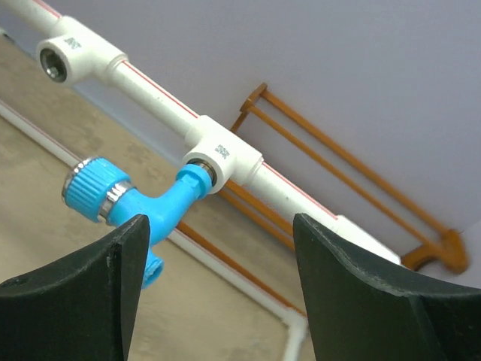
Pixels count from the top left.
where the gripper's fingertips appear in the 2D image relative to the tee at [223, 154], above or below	below
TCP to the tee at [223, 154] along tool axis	4 inches
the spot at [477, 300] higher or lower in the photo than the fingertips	lower
